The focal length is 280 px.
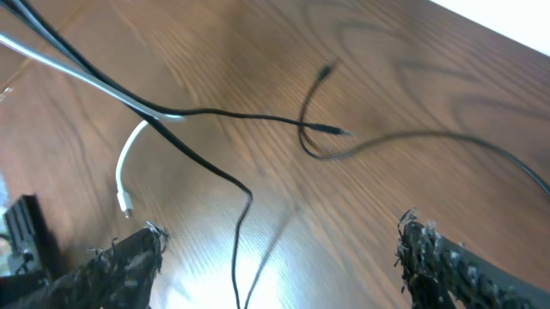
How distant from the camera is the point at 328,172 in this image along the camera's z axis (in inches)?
14.99

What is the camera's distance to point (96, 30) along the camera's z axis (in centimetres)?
66.4

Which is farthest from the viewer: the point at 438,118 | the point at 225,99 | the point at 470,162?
the point at 225,99

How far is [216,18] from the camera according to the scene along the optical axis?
0.535m

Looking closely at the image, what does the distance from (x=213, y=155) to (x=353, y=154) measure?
0.714ft

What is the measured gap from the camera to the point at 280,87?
44.3 centimetres

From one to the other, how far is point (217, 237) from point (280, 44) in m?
0.326

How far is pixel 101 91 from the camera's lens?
594mm

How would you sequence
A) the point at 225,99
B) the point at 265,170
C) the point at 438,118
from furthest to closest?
the point at 225,99 → the point at 265,170 → the point at 438,118

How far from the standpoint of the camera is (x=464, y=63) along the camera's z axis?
0.358 m

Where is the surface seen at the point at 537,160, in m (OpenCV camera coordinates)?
(0.293, 0.008, 0.306)

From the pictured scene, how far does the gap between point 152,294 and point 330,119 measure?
0.375 metres

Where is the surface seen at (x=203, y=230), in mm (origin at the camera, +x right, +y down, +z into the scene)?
(-104, 117, 421)

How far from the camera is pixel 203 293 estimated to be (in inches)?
15.49

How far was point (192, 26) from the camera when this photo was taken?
0.552 metres

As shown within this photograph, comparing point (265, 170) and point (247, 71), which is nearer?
point (265, 170)

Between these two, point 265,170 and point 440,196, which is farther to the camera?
point 265,170

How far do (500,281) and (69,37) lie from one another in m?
0.908

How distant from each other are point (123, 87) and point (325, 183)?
1.492 ft

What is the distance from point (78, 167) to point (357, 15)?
58.9 cm

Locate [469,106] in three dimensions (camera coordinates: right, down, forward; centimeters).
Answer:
(24.5, -5.9, 34.3)

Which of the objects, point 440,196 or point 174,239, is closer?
point 440,196

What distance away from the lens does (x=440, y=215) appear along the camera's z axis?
12.69 inches
